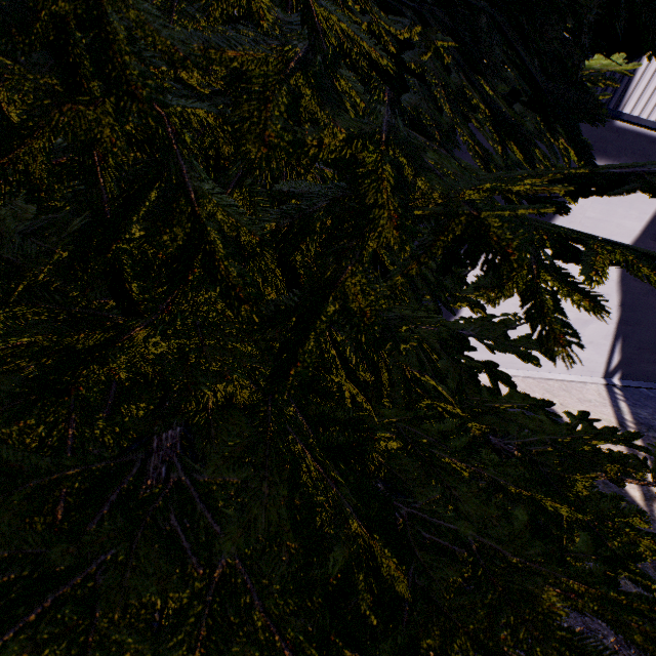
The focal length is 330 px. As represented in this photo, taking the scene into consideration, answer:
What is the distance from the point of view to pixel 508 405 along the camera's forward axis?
2.27 metres

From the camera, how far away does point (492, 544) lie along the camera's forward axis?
0.94 meters

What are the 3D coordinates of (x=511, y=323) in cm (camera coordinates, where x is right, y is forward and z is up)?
(196, 349, 5)

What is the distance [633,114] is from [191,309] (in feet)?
23.8

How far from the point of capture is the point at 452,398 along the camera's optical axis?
6.83 ft

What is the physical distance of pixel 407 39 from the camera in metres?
1.88

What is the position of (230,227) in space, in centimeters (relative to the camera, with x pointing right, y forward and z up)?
(-25, 83, 25)

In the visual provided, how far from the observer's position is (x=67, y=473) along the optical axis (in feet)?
2.19

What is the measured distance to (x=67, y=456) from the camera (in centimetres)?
69

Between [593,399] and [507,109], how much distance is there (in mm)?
8385

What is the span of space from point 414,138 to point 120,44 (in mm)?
1110

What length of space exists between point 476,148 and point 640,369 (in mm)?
10079

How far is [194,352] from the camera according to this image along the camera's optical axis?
1.05 metres

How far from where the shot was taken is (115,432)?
840 millimetres

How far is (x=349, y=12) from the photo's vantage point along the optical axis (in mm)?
1329

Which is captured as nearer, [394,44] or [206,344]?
[206,344]

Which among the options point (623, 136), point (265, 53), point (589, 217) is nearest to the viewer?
point (265, 53)

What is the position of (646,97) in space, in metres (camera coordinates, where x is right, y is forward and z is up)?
(4.80, 4.95, 3.47)

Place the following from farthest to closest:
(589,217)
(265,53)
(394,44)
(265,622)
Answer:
(589,217) → (394,44) → (265,53) → (265,622)

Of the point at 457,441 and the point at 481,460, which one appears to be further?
the point at 457,441

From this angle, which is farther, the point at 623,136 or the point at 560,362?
the point at 560,362

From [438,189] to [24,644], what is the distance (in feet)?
4.05
